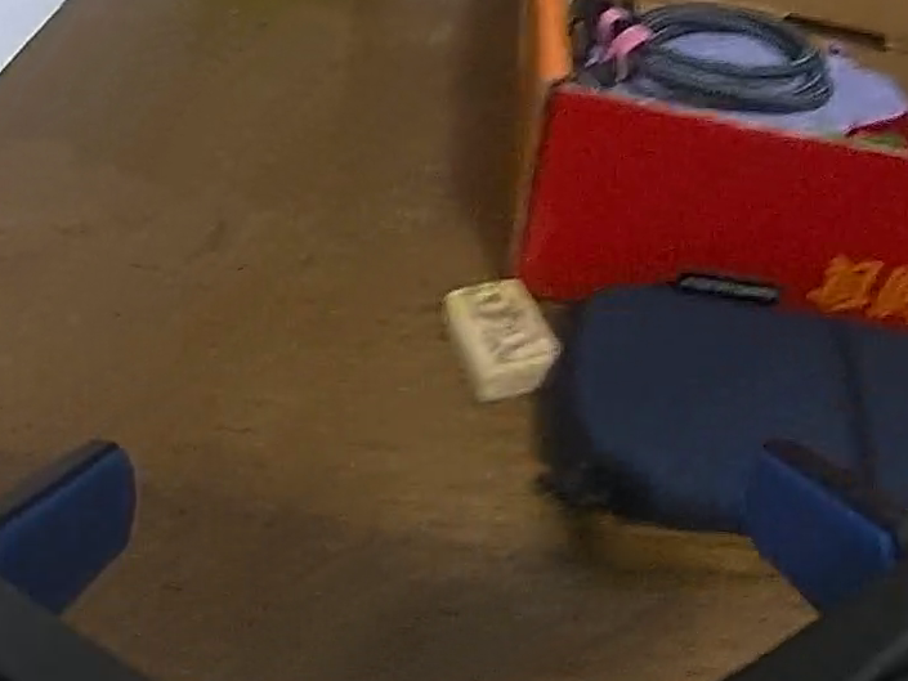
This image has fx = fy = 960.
Suppose the small beige block seen at (505, 337) gets packed so it sits right over the navy pouch. In the photo, does the small beige block seen at (505, 337) move left or right?
Answer: Right.
Which way would a fan aimed from the navy pouch at the small beige block seen at (505, 337) push the air, right or left as seen by the camera?
Answer: Left.
